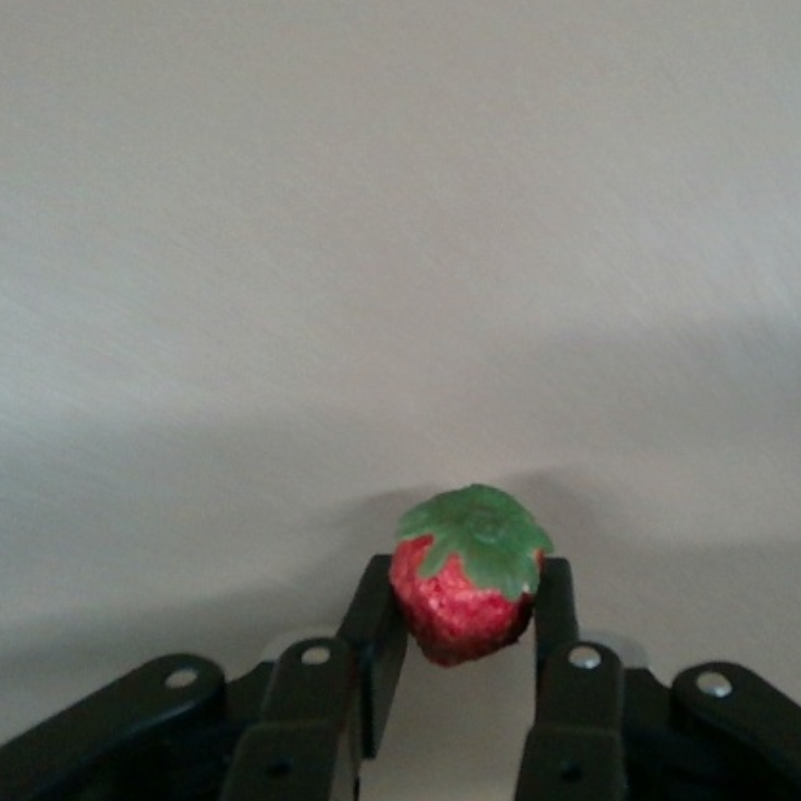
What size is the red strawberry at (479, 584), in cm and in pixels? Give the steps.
Physical span ≈ 3.2 cm
Edge pixels: (435, 496), (508, 642)
Apparent span = √((508 - 435)² + (642 - 496)²) = 163 px
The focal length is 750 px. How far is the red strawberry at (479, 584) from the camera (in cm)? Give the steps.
Distance from the camera = focal length × physical span / apparent span = 750 × 3.2 / 163 = 14.7 cm
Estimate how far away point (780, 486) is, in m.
0.189
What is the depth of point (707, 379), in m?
0.188
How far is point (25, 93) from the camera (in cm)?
17.7
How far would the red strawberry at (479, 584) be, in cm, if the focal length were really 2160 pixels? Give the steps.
Distance from the camera = focal length × physical span / apparent span = 2160 × 3.2 / 163 = 42.4 cm
